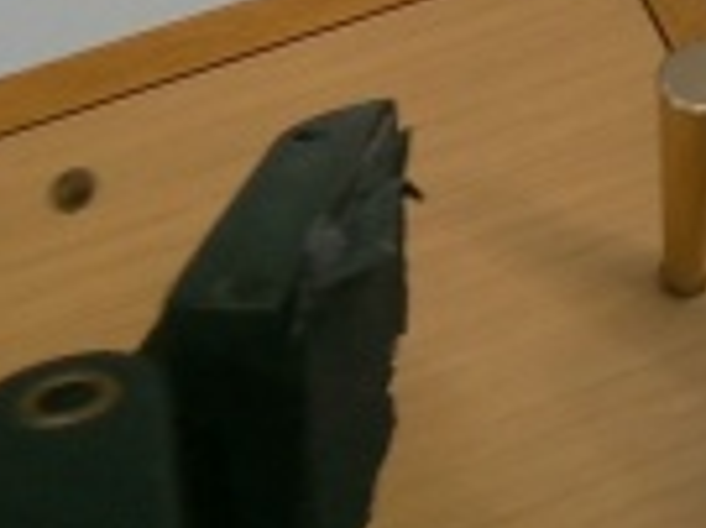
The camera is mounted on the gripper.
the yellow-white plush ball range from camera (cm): no yellow-white plush ball in this image
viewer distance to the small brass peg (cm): 12.3
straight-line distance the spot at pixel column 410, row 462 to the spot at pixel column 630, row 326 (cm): 3.4
